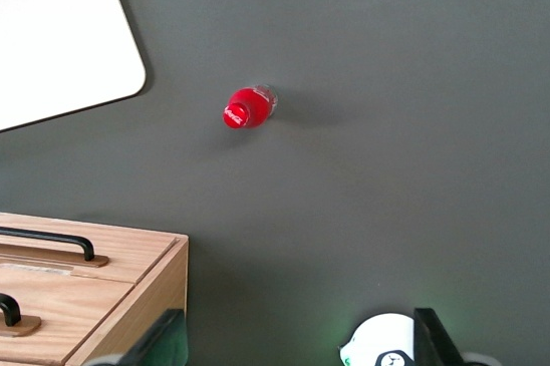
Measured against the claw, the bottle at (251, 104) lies left.
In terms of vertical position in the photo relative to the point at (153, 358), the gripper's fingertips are further up.
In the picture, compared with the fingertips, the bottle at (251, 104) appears higher.
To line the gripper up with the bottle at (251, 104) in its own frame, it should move 3.0 inches left and 4.2 inches up.
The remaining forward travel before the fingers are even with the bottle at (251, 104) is 13.3 inches.
